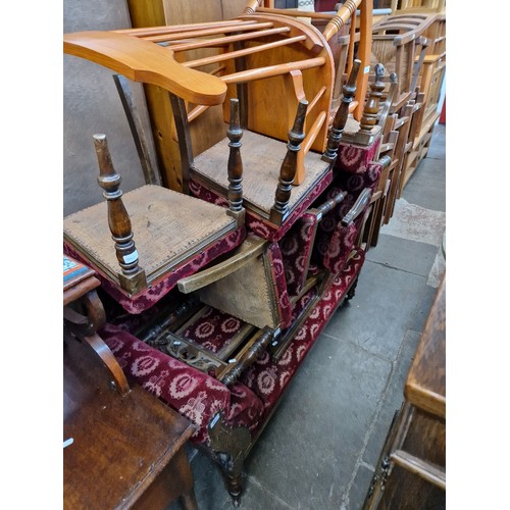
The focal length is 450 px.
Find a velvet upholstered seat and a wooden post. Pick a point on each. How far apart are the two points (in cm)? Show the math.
Velvet upholstered seat: at (155, 241), depth ≈ 121.9 cm
Wooden post: at (119, 220), depth ≈ 98.5 cm
Gap in the image plane ≈ 4.5 cm
Depth gap = 121.9 − 98.5 = 23.4 cm
Total distance = √(gap in the image plane² + depth gap²) = √(4.5² + 23.4²) = 23.8 cm
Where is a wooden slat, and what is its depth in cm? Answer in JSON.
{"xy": [145, 65], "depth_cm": 94.7}
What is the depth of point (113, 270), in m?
1.115
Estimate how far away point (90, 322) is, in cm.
107.6
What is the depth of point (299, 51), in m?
1.537
